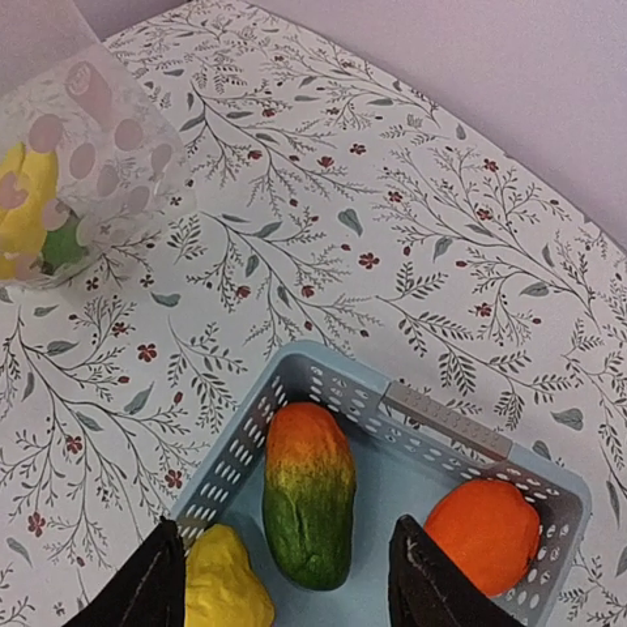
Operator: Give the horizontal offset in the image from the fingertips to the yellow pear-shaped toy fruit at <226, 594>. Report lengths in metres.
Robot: Left 0.030 metres
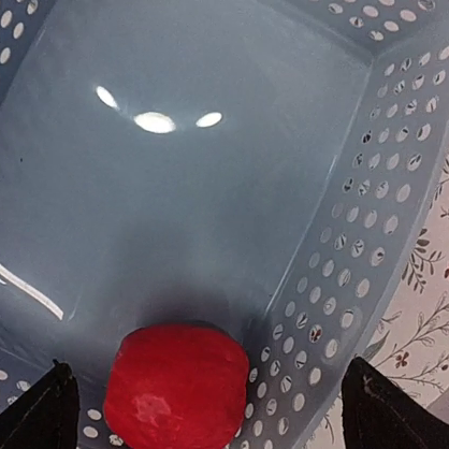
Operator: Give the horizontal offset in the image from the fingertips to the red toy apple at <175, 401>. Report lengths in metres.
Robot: Left 0.014 metres
